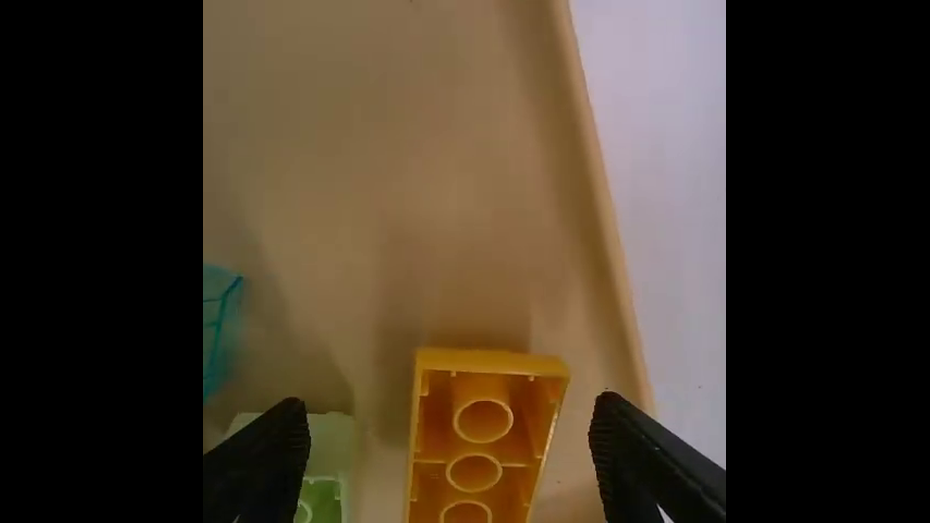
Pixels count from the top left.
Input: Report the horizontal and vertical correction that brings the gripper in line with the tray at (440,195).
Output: 0 centimeters left and 4 centimeters up, then it's aligned.
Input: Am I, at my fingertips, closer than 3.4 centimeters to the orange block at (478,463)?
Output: Yes.
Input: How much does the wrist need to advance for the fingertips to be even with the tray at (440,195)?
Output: It's 2 centimeters.
